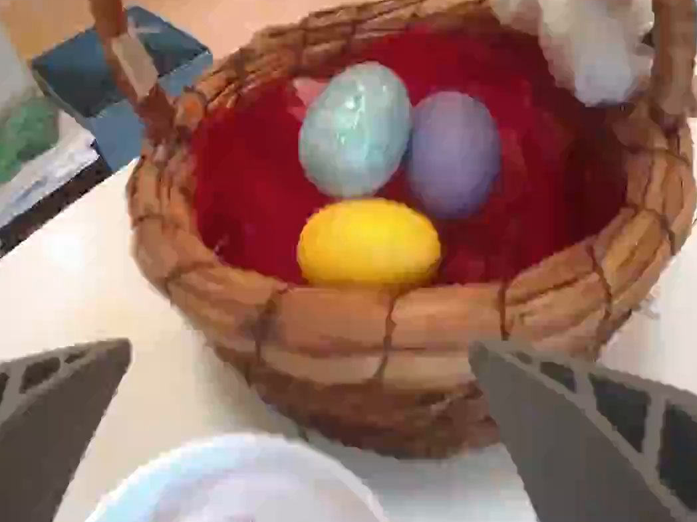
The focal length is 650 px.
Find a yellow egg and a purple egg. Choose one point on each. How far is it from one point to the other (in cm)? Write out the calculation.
Yellow egg: pixel (368, 243), depth ~ 23.1 cm
Purple egg: pixel (453, 151), depth ~ 24.6 cm
Difference in the image plane ~ 4.8 cm
Depth difference = 24.6 - 23.1 = 1.5 cm
Straight-line distance = sqrt(difference in the image plane**2 + depth difference**2) = sqrt(4.8**2 + 1.5**2) = 5.0 cm
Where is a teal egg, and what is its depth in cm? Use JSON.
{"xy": [355, 129], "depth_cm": 23.7}
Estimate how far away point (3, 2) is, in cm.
267.5
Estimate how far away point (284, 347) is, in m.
0.212
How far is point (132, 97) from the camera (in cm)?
28.6
